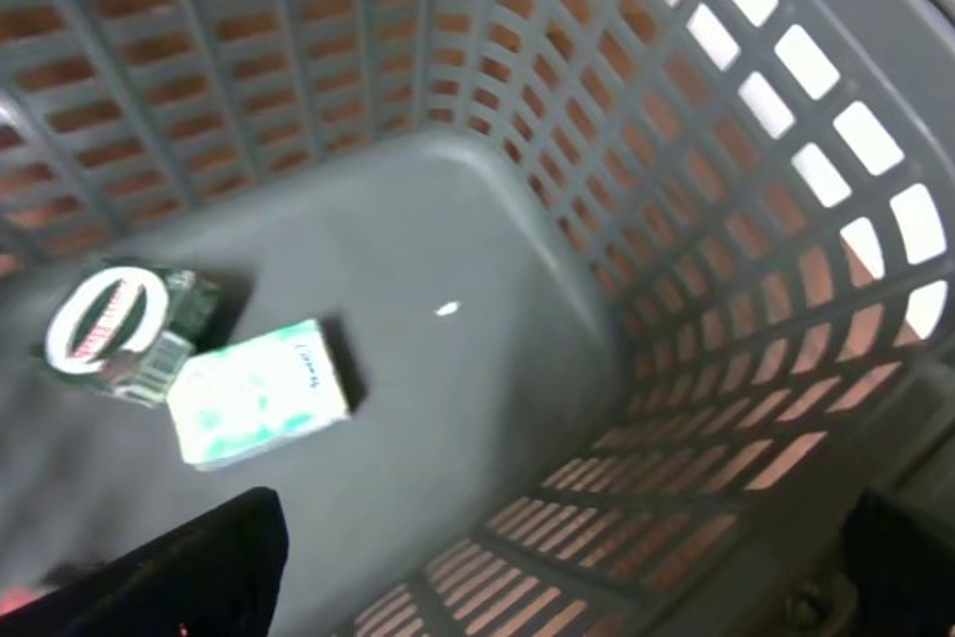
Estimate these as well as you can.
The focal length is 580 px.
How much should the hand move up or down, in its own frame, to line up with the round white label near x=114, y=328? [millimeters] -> down 41
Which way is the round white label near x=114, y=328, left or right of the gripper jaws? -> left
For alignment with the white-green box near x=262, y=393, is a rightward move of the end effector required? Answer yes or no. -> no
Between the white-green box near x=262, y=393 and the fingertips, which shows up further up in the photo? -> the white-green box near x=262, y=393
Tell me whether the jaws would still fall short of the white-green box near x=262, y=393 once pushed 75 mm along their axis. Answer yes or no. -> yes
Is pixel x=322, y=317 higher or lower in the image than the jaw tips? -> higher
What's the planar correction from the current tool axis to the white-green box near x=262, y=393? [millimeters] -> left 140, down 77
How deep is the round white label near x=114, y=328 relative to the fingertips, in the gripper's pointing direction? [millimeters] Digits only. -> 152
